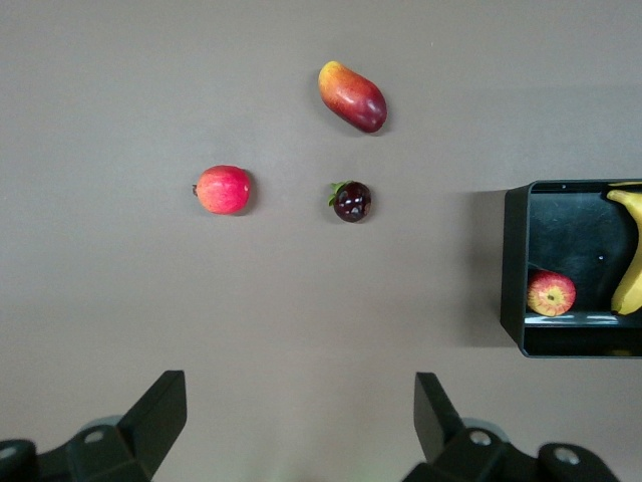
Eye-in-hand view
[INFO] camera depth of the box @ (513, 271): 566 mm
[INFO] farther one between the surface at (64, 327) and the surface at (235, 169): the surface at (64, 327)
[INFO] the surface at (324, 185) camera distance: 622 mm
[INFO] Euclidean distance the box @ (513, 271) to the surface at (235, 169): 439 mm
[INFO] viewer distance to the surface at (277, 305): 651 mm
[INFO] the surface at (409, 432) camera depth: 663 mm
